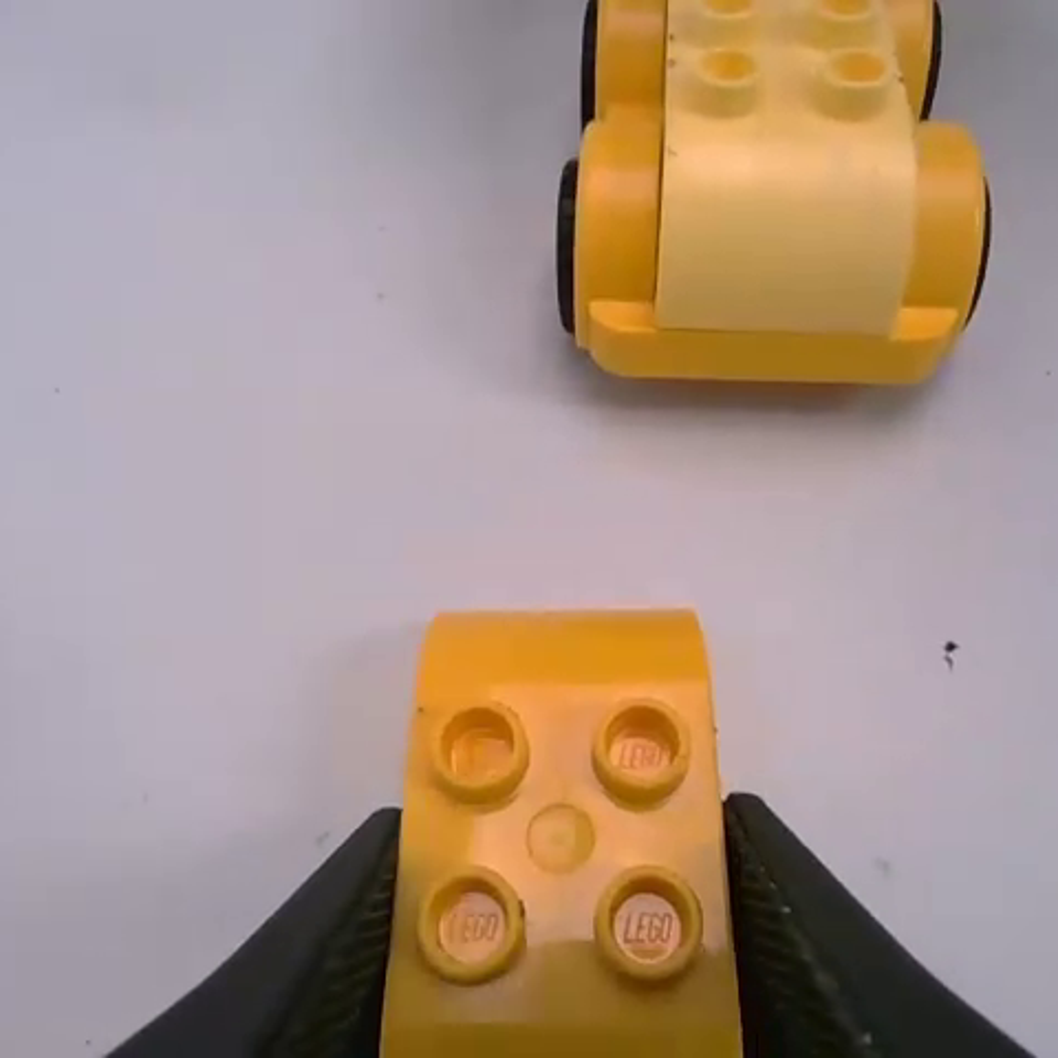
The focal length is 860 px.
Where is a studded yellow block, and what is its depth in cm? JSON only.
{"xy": [560, 915], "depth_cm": 8.0}
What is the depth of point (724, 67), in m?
0.114
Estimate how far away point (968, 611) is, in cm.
11.7
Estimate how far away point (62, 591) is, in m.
0.125
